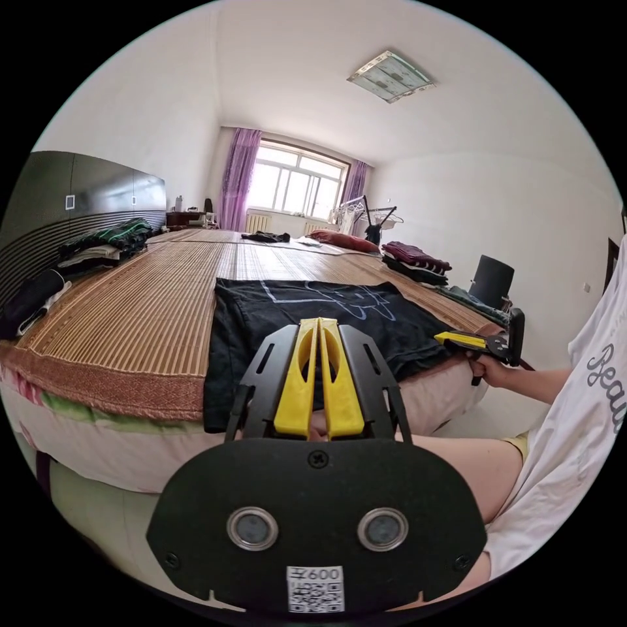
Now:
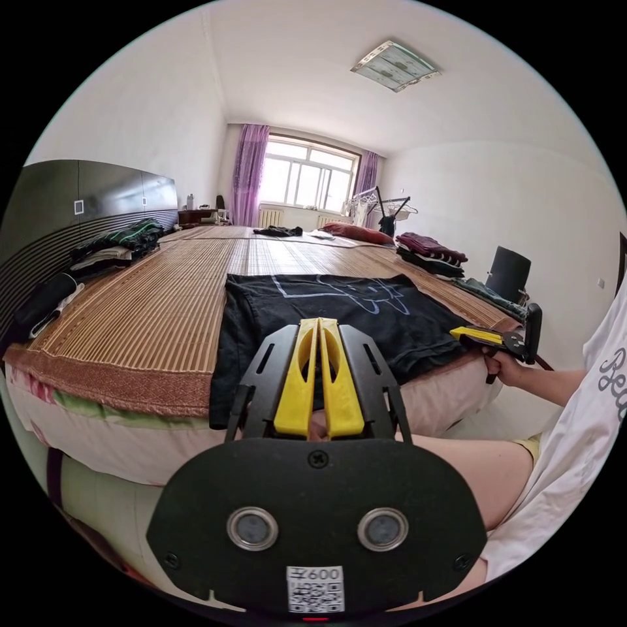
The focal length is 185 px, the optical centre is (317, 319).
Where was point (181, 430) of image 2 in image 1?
[174, 435]
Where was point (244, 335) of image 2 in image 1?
[235, 339]
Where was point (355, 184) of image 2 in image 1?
[343, 192]
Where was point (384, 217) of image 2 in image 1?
[370, 225]
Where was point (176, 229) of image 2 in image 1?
[164, 231]
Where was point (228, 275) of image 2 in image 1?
[218, 279]
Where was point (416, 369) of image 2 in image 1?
[403, 372]
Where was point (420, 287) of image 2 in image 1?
[406, 295]
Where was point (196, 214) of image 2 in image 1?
[184, 216]
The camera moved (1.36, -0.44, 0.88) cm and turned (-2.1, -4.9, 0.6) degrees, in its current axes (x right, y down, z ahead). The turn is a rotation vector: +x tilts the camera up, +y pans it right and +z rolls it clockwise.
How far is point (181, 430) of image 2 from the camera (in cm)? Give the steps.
Same point in image 1: (174, 435)
Lens distortion: too large to triangulate
Estimated depth ≈ 19.5 cm
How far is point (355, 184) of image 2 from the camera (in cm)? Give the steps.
Same point in image 1: (343, 192)
Lens distortion: too large to triangulate
Estimated depth ≈ 471.9 cm
